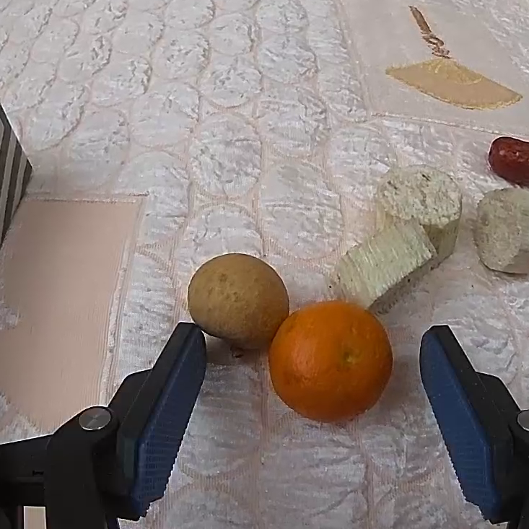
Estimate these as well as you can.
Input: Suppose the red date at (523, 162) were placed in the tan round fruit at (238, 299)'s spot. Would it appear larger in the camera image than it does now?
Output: Yes
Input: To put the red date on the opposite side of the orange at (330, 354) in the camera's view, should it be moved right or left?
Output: Left
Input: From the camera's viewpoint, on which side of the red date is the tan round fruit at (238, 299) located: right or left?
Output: Left
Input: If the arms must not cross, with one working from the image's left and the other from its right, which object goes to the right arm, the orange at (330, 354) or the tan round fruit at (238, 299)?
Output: The orange
